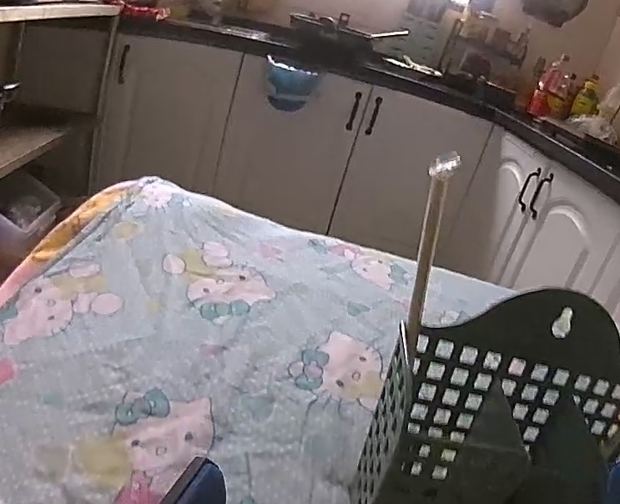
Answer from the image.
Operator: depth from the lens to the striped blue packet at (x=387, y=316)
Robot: I don't see a striped blue packet.
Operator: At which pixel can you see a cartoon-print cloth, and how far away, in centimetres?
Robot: (x=123, y=383), 33.4 cm
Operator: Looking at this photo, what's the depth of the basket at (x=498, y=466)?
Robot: 20.5 cm
